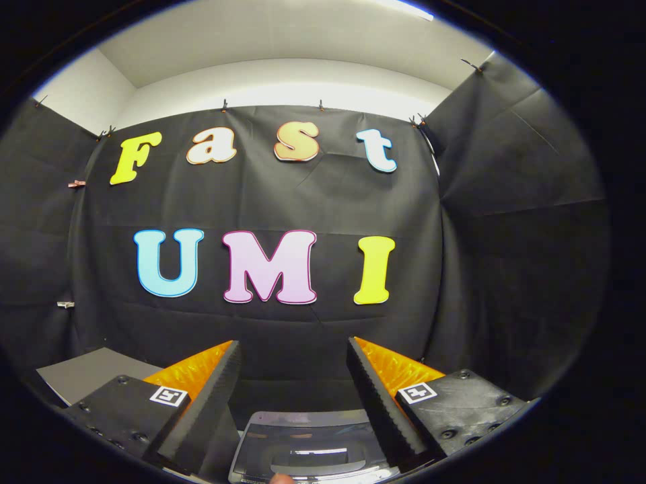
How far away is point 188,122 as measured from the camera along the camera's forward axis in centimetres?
78.8

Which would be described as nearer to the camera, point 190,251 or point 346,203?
point 190,251

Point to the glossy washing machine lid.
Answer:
(307, 447)

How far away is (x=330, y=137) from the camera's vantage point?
90.6cm

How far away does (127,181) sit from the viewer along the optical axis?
690 millimetres

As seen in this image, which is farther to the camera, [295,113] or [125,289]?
[295,113]

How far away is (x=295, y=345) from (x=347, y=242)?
50.6 cm

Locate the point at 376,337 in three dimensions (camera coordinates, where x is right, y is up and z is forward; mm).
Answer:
(236, -450, 827)

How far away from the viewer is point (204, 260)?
74.9 centimetres

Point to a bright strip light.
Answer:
[408, 8]

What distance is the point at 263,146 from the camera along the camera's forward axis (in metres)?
0.844

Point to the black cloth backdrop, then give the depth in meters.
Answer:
[263,202], 0.816 meters

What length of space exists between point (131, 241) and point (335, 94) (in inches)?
52.52

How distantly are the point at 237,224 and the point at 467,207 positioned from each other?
934mm

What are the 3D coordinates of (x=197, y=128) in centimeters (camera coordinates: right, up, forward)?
(-57.3, 64.4, 79.6)

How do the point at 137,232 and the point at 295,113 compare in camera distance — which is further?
the point at 295,113

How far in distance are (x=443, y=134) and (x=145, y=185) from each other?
1.446m

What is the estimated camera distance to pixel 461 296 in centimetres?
78.5

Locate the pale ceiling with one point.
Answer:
(276, 40)

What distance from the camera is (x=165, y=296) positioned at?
0.695m

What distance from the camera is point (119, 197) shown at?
68.0cm
